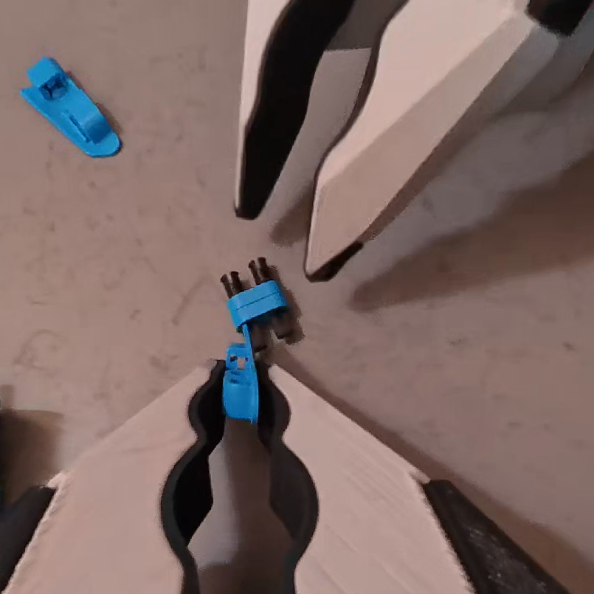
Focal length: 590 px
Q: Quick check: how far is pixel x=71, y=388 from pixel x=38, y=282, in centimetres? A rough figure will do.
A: about 4cm
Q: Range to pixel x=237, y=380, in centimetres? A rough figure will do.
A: about 13cm
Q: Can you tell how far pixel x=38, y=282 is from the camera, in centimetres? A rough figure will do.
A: about 17cm
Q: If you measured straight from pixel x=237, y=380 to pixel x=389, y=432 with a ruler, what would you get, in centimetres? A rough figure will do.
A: about 4cm
